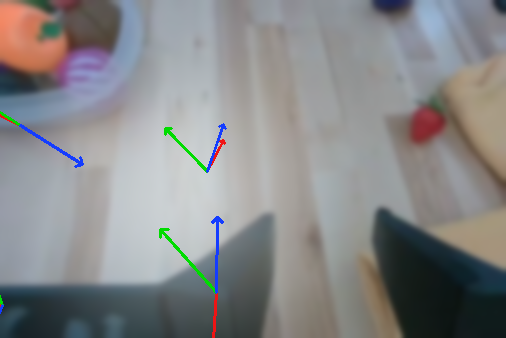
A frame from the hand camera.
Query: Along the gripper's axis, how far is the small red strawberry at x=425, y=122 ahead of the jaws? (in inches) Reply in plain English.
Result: 7.6 inches forward.
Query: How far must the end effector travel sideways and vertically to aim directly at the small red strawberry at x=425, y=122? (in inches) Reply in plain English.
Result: Translate 4.5 inches right and 0.0 inches up.
